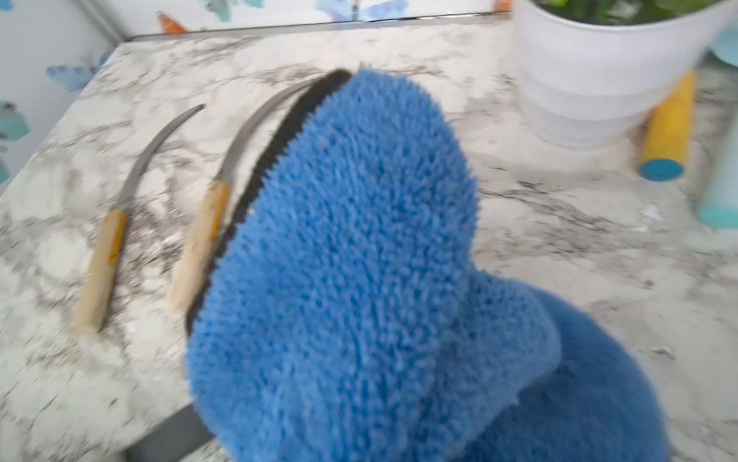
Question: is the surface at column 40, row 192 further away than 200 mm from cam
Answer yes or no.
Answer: yes

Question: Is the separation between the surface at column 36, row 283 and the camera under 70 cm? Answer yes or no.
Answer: yes

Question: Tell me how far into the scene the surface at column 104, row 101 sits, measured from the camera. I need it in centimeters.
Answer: 51.8 cm

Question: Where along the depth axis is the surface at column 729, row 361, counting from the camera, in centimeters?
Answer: 21.8 cm

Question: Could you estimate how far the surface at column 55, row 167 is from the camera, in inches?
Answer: 18.4 in

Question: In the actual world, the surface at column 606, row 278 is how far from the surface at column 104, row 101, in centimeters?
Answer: 66.2 cm

